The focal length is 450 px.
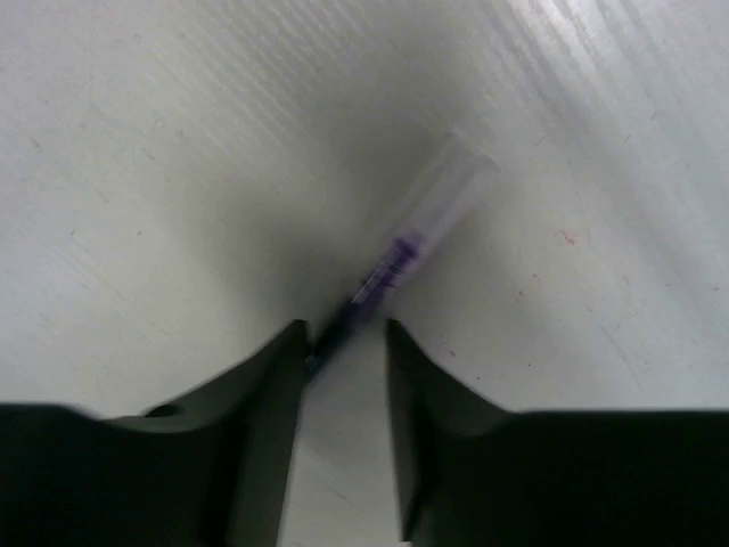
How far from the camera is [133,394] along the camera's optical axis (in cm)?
18.8

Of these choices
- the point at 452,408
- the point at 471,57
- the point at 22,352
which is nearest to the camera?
the point at 452,408

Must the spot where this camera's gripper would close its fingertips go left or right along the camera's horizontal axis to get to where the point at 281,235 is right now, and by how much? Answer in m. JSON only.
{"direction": "left", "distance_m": 0.019}

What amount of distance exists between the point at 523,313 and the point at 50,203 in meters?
0.156

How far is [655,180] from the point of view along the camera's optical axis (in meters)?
0.113

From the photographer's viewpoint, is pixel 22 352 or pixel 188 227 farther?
pixel 22 352

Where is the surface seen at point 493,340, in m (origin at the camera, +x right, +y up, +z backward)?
(0.042, -0.019, -0.145)

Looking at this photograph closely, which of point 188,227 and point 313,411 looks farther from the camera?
point 313,411

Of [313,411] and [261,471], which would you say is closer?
[261,471]

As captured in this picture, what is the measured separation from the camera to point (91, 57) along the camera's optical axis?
11.8cm

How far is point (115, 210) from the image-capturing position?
141 mm

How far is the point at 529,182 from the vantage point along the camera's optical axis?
4.63 inches

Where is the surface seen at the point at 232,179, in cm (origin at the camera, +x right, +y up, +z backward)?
(-3.9, 2.9, -13.0)

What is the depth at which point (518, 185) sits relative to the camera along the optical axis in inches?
4.66

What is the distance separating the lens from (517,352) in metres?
0.147

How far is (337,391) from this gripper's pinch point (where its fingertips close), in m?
0.031

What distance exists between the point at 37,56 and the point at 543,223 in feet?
0.478

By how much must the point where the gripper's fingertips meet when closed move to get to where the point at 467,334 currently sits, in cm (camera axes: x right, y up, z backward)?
(4.0, -0.1, 0.4)

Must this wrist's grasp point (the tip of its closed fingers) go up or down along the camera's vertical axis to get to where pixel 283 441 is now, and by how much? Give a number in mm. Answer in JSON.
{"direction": "down", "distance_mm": 23}

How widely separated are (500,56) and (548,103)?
16 mm

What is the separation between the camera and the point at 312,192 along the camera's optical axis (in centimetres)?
12.8

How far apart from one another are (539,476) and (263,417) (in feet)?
0.217

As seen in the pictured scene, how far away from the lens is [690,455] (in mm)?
32

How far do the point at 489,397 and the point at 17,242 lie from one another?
175 millimetres

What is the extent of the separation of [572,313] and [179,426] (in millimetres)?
116

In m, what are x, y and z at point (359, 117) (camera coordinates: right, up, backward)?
(-0.001, 0.042, -0.116)

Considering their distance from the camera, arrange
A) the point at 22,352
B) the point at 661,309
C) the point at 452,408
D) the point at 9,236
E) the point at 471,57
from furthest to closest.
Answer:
the point at 22,352 > the point at 9,236 > the point at 661,309 > the point at 471,57 > the point at 452,408
